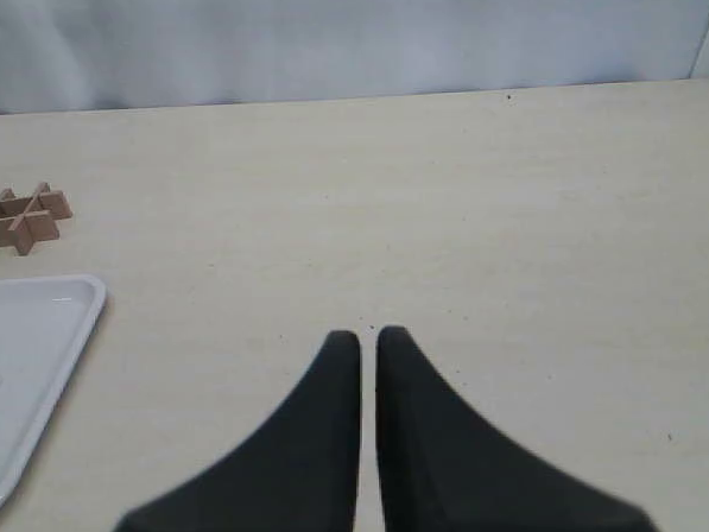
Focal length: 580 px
Need depth of the tray at 68,331 from the camera. I need it in inches. Roughly is fine. Spell it out.

sixteen inches

Work out how far the surface at 532,282 is from the camera's viewpoint. I need it in inches. Roughly is fine. Spell it out.

sixteen inches

Depth reading at the surface at 301,390 (inches)? Roughly is fine. Spell it out.

four inches

Which one's nearer, the surface at 467,336 or the surface at 491,166?

the surface at 467,336

Give the depth of the puzzle at 18,220 relative to the camera. I need it in inches. Roughly is fine. Spell it out.

nineteen inches

The surface at 37,244 vs the surface at 554,38: is the first one farther from the camera? Write 1 for yes and 0 for no.

0

Depth to the surface at 675,113, please. I need it in inches. Roughly is fine. Spell it out.

twenty-four inches

